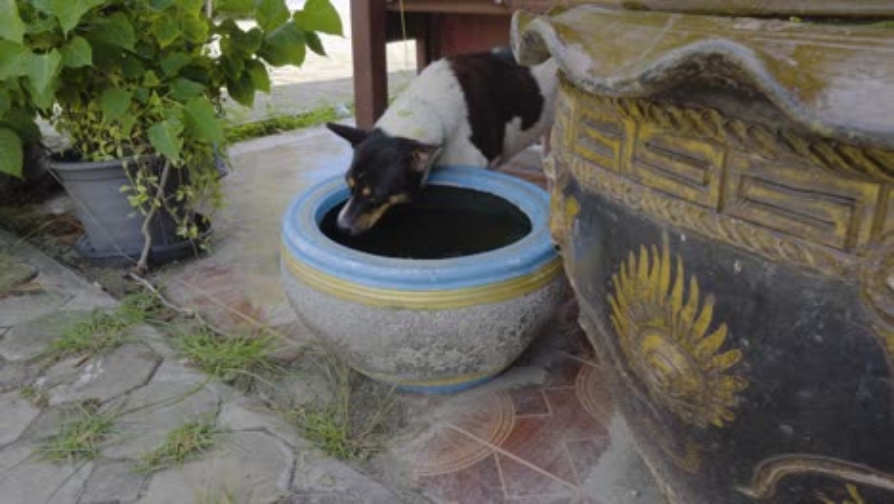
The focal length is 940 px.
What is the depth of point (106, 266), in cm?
184.8
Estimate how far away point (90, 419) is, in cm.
134.6
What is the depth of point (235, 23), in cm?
176.1
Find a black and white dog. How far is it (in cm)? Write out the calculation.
Position in the image: (446, 128)
Edge pixels: (339, 214), (554, 63)
Size in pixels = sqrt((554 - 339)**2 + (214 - 63)**2) = 263 px
True size ~ 51.9 cm
Distance = focal length * true size / size in pixels = 940 * 51.9 / 263 = 185.5 cm
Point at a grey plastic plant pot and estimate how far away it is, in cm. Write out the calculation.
Position in the image: (117, 214)
Edge pixels: (48, 165), (182, 258)
Size in pixels = sqrt((182 - 48)**2 + (258 - 165)**2) = 163 px
True size ~ 31.7 cm
Distance = focal length * true size / size in pixels = 940 * 31.7 / 163 = 182.8 cm
